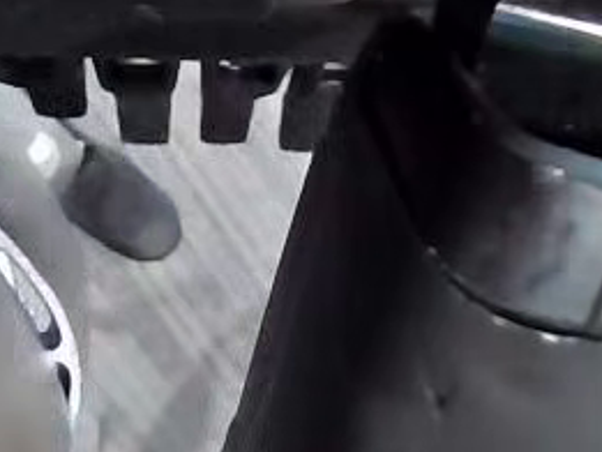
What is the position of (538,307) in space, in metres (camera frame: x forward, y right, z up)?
(0.045, 0.015, -0.005)

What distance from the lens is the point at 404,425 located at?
50mm

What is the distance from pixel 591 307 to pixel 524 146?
0.011m

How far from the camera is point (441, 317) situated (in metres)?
0.047

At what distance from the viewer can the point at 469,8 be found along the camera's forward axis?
2.09 inches

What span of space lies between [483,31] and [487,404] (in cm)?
2.6

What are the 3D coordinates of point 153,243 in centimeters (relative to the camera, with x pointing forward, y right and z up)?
(58.7, -13.0, -1.7)

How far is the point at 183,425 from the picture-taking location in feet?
2.099

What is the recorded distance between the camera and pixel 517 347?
47mm

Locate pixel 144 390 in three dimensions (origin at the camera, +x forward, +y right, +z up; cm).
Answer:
(62.3, -14.7, -15.5)

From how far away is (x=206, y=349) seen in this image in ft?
2.096

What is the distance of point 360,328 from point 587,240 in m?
0.016

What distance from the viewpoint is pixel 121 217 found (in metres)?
0.556

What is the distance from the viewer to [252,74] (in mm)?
120

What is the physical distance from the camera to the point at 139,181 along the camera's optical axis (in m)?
0.579
